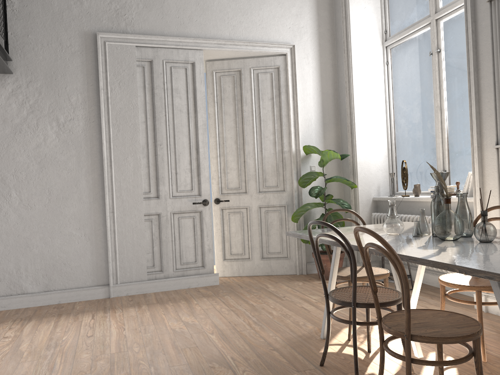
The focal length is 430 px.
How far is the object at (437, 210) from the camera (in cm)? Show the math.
Endpoints: (433, 191), (435, 235)
True span ~ 26.3 cm
Span in the image = sqrt((435 - 433)**2 + (235 - 191)**2) = 44 px
Distance from the camera = focal length * true span / span in the image = 430 * 26.3 / 44 = 257.0 cm
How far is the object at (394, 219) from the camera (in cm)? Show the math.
Endpoints: (394, 200), (387, 234)
True span ~ 22.4 cm
Span in the image = sqrt((394 - 387)**2 + (234 - 200)**2) = 35 px
Distance from the camera = focal length * true span / span in the image = 430 * 22.4 / 35 = 275.2 cm
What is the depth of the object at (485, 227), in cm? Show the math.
Endpoints: (479, 191), (496, 234)
True span ~ 23.9 cm
Span in the image = sqrt((496 - 479)**2 + (234 - 191)**2) = 46 px
Distance from the camera = focal length * true span / span in the image = 430 * 23.9 / 46 = 223.4 cm
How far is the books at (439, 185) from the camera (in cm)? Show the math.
Endpoints: (429, 186), (456, 187)
True span ~ 27.4 cm
Span in the image = sqrt((456 - 429)**2 + (187 - 186)**2) = 27 px
Distance from the camera = focal length * true span / span in the image = 430 * 27.4 / 27 = 436.4 cm
